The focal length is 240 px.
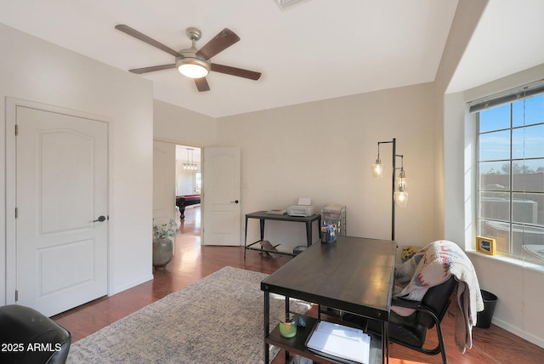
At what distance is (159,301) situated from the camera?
8.59ft

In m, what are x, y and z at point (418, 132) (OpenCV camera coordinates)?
(2.08, -0.70, 3.36)

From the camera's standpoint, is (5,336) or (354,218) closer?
(5,336)

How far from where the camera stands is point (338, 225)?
3.46m

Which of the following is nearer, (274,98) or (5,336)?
(5,336)

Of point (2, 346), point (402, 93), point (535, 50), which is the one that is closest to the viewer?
point (2, 346)

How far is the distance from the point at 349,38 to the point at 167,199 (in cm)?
388

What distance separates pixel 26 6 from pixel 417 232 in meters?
4.74

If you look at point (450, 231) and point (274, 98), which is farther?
point (274, 98)

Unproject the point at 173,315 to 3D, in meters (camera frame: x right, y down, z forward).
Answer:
(-0.97, 1.32, 2.33)

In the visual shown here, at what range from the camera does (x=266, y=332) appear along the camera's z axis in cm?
150

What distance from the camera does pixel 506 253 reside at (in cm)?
219

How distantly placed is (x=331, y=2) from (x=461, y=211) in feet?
7.63

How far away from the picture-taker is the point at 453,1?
70.8 inches

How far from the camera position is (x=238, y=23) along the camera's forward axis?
81.2 inches

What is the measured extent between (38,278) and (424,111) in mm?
4875

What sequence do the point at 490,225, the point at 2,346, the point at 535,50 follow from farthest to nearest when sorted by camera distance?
1. the point at 490,225
2. the point at 535,50
3. the point at 2,346

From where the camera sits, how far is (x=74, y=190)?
251 centimetres

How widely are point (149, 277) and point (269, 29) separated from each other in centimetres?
333

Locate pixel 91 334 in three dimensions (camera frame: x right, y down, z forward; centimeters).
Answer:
(-157, 133, 206)

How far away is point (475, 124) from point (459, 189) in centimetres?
68

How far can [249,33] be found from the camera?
7.22 ft

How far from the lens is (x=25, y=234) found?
2.18 metres
